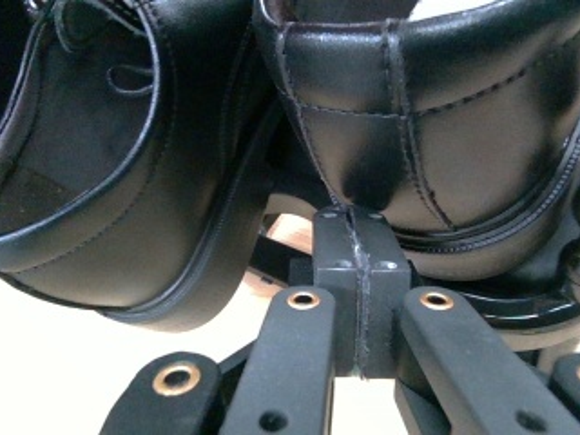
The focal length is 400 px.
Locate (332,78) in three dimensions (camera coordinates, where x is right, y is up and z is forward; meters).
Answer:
(0.008, 0.026, 0.074)

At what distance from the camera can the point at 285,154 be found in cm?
18.7

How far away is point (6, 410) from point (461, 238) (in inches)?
14.87

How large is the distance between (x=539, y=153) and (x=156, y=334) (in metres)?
0.301

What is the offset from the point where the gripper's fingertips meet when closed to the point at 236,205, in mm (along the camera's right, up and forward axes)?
(-39, 12, 62)

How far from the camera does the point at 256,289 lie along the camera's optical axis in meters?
0.305

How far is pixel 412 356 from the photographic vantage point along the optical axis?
0.224 feet

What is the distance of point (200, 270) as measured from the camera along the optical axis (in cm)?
17.0

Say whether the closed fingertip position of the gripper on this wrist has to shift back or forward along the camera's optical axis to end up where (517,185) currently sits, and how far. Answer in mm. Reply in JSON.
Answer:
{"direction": "back", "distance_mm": 25}

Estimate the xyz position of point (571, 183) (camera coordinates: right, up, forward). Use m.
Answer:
(0.066, 0.008, 0.088)

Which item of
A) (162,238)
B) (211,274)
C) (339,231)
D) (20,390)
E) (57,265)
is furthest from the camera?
(20,390)

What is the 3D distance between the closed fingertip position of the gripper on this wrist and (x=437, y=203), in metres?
0.030

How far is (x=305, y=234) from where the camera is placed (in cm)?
32.1

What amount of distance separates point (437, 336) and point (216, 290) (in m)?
0.136

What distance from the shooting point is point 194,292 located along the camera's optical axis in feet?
0.567

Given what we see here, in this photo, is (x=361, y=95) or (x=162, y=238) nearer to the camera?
(x=361, y=95)

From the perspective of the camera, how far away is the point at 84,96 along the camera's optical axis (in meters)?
0.181

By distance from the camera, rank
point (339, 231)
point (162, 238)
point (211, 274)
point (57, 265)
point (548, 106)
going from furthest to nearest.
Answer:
point (211, 274)
point (162, 238)
point (57, 265)
point (339, 231)
point (548, 106)

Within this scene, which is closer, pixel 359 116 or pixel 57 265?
pixel 359 116

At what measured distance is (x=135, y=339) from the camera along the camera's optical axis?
31.9cm

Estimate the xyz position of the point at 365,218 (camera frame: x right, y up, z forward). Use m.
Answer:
(0.019, 0.000, 0.099)

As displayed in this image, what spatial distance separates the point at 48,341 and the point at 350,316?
36.4cm

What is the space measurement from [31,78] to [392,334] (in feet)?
0.585

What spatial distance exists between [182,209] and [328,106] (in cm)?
9.1

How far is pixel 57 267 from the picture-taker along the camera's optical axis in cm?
13.3

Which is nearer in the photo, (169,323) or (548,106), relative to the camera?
(548,106)

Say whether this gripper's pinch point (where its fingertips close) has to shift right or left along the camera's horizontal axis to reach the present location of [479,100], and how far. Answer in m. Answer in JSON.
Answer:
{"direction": "right", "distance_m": 0.018}
